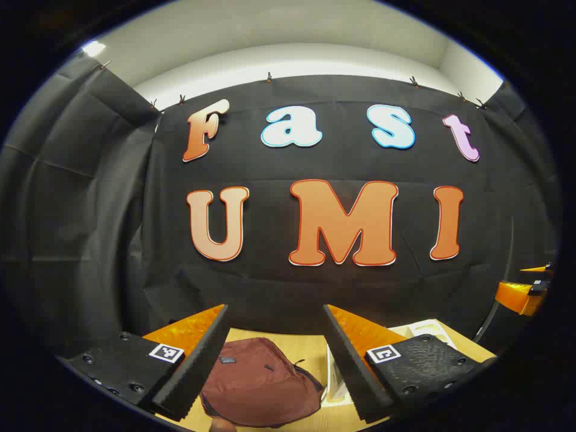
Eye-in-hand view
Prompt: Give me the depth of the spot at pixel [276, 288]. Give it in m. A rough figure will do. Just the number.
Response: 0.63

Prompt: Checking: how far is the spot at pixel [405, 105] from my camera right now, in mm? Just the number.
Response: 524

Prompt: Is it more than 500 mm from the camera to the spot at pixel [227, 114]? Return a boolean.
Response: True

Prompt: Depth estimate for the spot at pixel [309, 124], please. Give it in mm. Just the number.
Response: 624

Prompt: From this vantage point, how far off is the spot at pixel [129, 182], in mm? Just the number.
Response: 631

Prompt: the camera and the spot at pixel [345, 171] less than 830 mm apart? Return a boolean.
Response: True

